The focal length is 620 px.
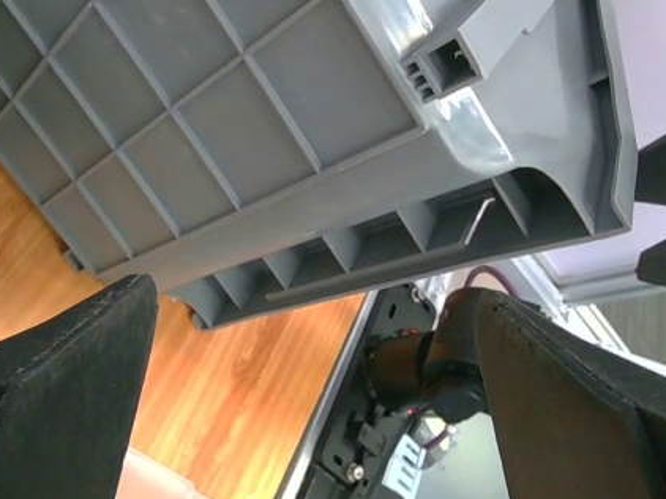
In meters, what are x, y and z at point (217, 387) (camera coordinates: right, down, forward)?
(-0.081, 0.096, 0.432)

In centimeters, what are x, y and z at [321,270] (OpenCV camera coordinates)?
(-0.7, 1.2, 36.7)

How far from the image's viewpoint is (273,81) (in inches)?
8.88

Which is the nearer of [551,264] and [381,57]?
[381,57]

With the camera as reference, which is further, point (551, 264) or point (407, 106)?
point (551, 264)

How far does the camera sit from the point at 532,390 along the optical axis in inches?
4.37

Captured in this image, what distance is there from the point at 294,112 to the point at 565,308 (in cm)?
68.1

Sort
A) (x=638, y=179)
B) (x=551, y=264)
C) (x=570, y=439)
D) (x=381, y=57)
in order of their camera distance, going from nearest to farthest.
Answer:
(x=570, y=439) < (x=381, y=57) < (x=638, y=179) < (x=551, y=264)

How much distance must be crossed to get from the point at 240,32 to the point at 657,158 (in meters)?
0.197

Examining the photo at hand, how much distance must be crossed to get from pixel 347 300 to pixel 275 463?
153 millimetres

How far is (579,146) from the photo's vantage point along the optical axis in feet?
0.827

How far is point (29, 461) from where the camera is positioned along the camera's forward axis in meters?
0.086

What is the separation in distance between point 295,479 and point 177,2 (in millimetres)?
355

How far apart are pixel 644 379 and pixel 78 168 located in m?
0.296

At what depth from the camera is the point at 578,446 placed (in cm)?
9.2

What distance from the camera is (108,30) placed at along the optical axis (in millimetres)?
254

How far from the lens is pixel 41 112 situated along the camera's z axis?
0.308 meters

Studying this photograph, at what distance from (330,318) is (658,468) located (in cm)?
45.4

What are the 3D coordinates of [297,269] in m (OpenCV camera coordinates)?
(-0.022, 0.012, 0.381)

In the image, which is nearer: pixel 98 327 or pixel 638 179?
pixel 98 327

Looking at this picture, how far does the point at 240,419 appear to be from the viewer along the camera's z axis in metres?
0.441

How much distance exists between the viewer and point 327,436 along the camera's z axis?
19.02 inches

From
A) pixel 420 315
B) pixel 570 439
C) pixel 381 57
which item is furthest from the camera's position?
pixel 420 315
